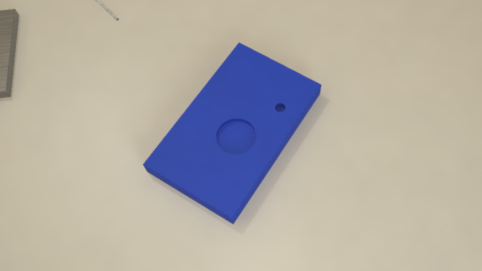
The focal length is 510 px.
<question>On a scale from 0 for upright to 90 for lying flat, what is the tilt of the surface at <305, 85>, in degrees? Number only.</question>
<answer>90</answer>
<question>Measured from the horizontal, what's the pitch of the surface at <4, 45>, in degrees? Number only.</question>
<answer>0</answer>
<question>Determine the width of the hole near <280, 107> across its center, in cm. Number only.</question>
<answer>1</answer>
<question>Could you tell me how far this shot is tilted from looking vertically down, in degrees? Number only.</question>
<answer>26</answer>
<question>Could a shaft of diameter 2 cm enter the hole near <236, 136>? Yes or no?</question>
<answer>yes</answer>
